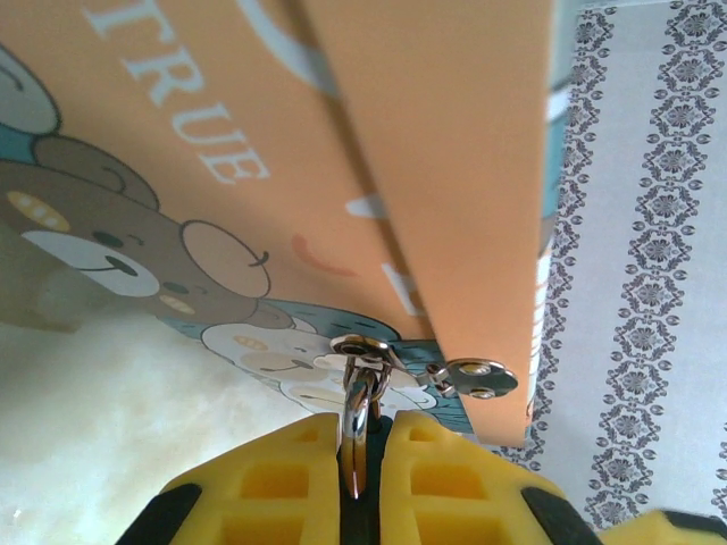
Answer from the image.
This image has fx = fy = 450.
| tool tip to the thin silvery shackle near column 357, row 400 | 24 millimeters |
